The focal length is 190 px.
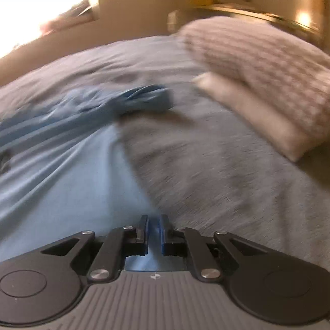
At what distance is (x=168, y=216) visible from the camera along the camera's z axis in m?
0.16

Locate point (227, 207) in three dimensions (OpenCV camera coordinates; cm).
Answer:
(5.8, 3.9, 16.4)

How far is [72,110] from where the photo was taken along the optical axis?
26.5 centimetres

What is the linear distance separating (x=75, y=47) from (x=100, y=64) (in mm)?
991

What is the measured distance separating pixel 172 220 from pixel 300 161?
181mm

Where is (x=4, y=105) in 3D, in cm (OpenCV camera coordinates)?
(-47.0, -18.6, 38.9)

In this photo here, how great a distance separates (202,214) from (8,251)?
0.672 ft

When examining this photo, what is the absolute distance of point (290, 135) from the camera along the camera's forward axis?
18.5 cm

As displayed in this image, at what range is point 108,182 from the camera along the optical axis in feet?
0.60

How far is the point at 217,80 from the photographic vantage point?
0.28m

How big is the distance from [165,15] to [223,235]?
1.59 m

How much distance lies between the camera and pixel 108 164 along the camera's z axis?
0.644 feet

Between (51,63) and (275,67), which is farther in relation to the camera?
(51,63)

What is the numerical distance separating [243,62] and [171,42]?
538mm

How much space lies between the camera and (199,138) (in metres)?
0.23

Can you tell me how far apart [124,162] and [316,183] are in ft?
0.76

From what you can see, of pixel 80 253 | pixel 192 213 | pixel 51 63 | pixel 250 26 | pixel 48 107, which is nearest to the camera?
pixel 80 253

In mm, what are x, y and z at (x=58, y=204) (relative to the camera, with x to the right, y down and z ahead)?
(-108, 39, 167)

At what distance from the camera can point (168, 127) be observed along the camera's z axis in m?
0.24

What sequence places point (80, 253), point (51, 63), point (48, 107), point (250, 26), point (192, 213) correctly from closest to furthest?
point (80, 253) < point (192, 213) < point (250, 26) < point (48, 107) < point (51, 63)

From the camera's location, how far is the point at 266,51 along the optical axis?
16.7 cm

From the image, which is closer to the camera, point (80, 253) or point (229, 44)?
point (80, 253)

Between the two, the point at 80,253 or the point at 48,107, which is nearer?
the point at 80,253
